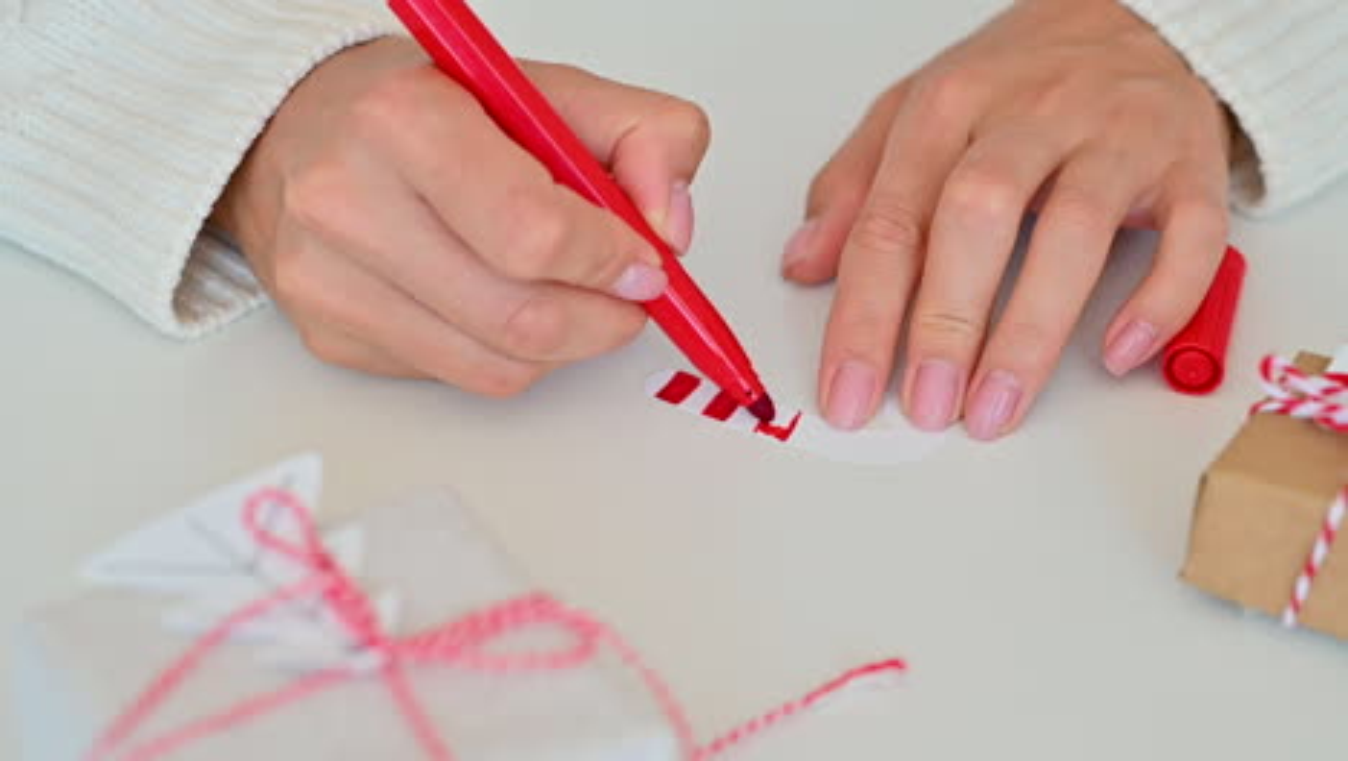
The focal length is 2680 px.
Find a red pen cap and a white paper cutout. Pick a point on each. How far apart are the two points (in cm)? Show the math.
Red pen cap: at (1208, 332), depth ≈ 68.2 cm
White paper cutout: at (240, 572), depth ≈ 51.5 cm
Difference in the image plane ≈ 22.5 cm
Depth difference = 68.2 − 51.5 = 16.7 cm
Total distance = √(difference in the image plane² + depth difference²) = √(22.5² + 16.7²) = 28.0 cm
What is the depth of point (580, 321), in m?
0.654
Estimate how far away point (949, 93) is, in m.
0.742
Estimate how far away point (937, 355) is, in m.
0.672
